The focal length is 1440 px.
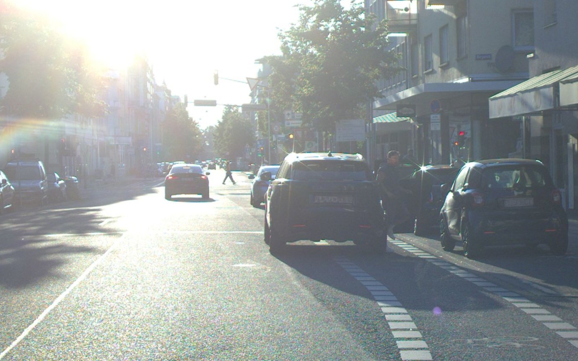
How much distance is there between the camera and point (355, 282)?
18638 millimetres

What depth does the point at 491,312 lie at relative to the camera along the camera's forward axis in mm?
14950

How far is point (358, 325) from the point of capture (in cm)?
1362

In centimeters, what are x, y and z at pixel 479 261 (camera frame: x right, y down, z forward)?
(298, 125, 2258)

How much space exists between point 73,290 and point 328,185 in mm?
6620

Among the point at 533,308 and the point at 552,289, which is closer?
the point at 533,308

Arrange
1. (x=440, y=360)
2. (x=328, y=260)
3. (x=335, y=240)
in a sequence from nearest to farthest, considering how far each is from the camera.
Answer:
1. (x=440, y=360)
2. (x=328, y=260)
3. (x=335, y=240)

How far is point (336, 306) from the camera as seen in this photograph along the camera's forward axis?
15.4 meters

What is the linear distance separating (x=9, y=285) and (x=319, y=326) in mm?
5891

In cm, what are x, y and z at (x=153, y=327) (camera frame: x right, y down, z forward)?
(-125, 135, 1330)

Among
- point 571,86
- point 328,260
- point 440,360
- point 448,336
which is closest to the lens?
point 440,360

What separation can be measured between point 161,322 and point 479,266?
29.7 ft

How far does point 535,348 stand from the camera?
12049 mm

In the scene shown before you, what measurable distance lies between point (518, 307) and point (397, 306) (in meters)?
1.31

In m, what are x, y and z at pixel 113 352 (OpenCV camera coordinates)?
(-1.41, 1.38, 11.66)

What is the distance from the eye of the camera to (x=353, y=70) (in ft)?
163

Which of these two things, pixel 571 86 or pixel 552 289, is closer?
pixel 552 289

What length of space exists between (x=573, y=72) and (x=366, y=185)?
13.6 meters

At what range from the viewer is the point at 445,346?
12.2m

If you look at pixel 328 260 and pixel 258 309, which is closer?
pixel 258 309

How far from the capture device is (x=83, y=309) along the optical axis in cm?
1508

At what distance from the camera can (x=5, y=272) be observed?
67.0 feet

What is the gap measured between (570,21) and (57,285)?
21481 mm
